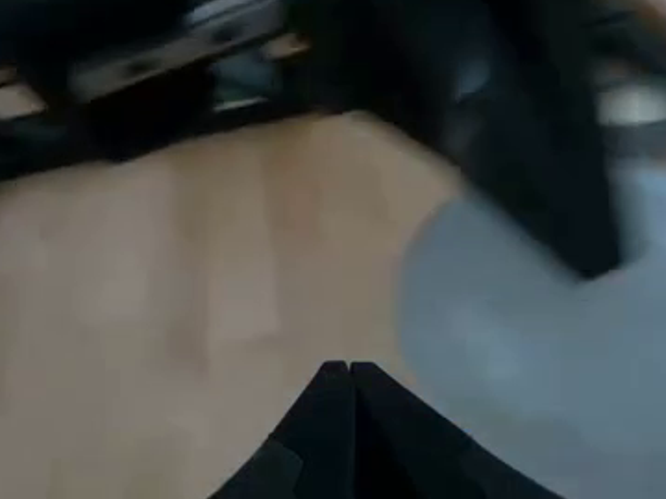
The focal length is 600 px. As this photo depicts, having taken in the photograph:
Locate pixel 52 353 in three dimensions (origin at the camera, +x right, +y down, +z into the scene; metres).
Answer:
(-0.173, 0.064, 0.356)

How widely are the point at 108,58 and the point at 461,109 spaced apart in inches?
2.98

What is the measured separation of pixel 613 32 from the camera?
50.5 cm

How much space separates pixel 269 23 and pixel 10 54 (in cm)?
5.5

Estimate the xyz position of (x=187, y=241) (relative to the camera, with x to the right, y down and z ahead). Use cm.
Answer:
(-10.1, -0.6, 41.5)

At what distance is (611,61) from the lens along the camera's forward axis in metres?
0.50

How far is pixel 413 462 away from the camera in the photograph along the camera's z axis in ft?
0.22

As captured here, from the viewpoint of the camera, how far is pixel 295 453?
69 mm

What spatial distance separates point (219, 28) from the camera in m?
0.14

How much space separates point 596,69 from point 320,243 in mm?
281

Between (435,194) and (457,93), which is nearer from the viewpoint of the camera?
(457,93)

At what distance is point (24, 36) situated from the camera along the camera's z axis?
11.4 centimetres

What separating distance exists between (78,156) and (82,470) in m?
0.29

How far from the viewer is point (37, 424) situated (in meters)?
0.32

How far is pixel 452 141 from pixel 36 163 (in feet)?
1.52

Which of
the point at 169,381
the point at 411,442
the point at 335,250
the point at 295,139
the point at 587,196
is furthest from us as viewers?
the point at 295,139

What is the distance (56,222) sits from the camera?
17.66 inches

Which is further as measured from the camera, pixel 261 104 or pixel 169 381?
pixel 261 104

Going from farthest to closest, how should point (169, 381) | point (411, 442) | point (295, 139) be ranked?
point (295, 139) → point (169, 381) → point (411, 442)

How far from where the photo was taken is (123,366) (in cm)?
34.2

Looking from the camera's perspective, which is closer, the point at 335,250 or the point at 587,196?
the point at 587,196

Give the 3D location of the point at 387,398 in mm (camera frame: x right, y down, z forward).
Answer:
(8, 22, 88)

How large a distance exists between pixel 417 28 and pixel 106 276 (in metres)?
0.33
